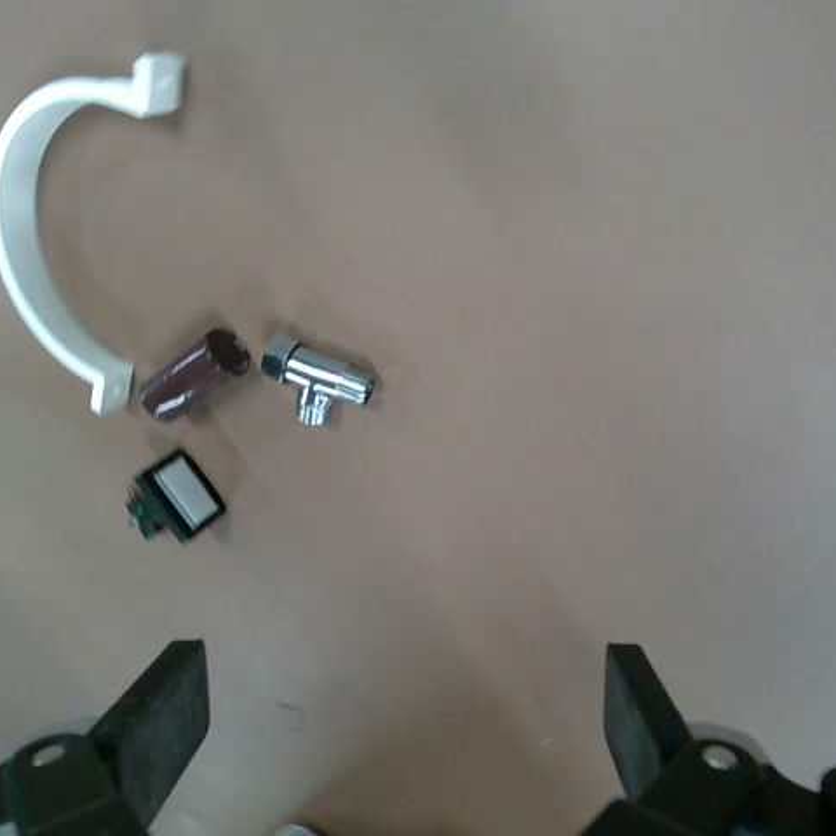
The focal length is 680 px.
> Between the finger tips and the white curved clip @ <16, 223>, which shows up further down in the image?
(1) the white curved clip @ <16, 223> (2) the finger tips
2
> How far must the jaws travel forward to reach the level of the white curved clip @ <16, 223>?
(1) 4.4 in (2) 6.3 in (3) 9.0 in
3
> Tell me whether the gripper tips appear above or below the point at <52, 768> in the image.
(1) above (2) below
1
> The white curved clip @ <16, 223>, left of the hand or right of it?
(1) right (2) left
2
